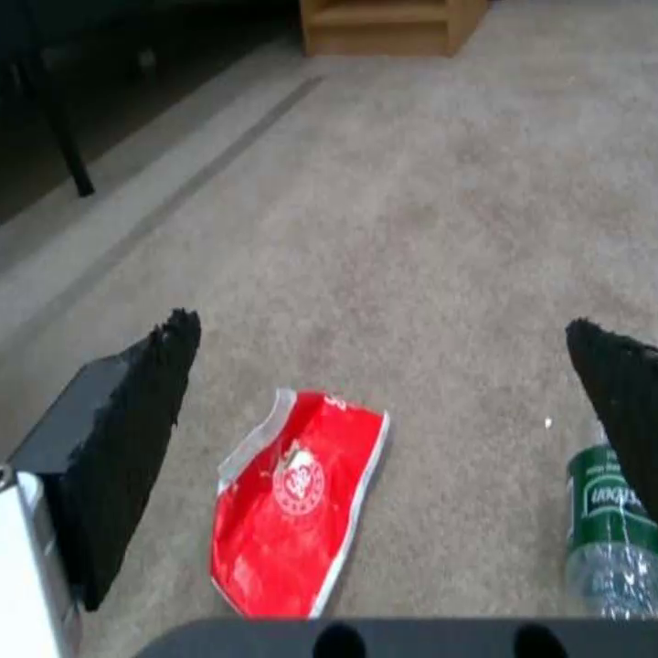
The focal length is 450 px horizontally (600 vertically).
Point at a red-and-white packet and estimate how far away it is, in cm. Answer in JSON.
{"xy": [294, 481], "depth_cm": 33.2}
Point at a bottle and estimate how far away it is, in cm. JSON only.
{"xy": [623, 577], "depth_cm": 24.4}
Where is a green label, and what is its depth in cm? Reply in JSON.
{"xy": [608, 514], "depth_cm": 26.0}
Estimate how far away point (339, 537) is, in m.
0.315
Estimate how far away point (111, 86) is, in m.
1.283
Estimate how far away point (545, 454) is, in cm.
35.6
